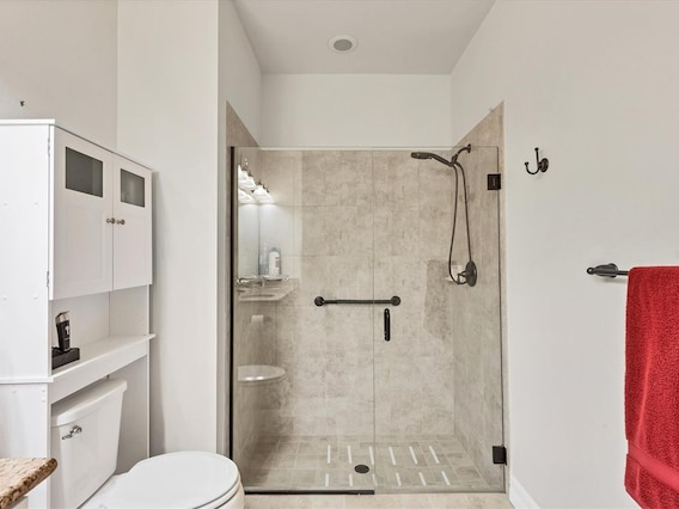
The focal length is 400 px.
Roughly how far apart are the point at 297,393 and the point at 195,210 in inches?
51.5

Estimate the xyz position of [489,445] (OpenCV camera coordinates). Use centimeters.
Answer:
(81, 103, 218)

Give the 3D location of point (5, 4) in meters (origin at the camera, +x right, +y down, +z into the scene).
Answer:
(-1.09, -0.81, 1.29)

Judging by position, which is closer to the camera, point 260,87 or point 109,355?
point 109,355

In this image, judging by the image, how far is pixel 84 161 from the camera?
1422 millimetres

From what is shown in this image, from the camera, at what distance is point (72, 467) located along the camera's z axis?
1.36 m

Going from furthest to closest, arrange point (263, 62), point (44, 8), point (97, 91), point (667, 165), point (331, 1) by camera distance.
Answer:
point (263, 62)
point (331, 1)
point (97, 91)
point (44, 8)
point (667, 165)

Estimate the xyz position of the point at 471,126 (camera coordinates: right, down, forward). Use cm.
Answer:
(84, -82, 256)

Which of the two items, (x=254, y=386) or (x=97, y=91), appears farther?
(x=254, y=386)

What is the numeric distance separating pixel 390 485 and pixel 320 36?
2659 millimetres

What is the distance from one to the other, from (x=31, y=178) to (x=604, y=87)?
1844 mm

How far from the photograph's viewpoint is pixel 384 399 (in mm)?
2501

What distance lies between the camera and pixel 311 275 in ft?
7.98

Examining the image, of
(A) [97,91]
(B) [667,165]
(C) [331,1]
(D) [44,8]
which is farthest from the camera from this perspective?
(C) [331,1]

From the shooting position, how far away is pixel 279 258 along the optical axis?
7.74ft

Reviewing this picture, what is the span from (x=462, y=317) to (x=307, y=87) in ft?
6.57

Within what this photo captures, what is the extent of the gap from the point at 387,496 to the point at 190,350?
1269mm

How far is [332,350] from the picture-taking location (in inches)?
98.9

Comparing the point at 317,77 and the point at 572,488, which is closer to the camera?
the point at 572,488

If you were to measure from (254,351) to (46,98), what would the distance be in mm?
1549

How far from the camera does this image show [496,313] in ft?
7.04

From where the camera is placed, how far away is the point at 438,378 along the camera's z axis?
8.48ft

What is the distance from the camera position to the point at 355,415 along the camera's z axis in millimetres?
2489
